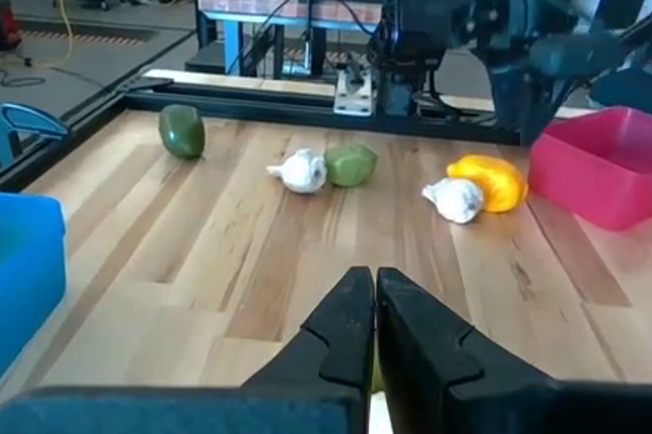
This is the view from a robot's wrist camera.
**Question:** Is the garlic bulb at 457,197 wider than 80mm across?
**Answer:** No.

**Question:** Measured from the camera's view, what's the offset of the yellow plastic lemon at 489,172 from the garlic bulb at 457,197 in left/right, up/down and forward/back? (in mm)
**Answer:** 39 to the right, 25 up, 29 forward

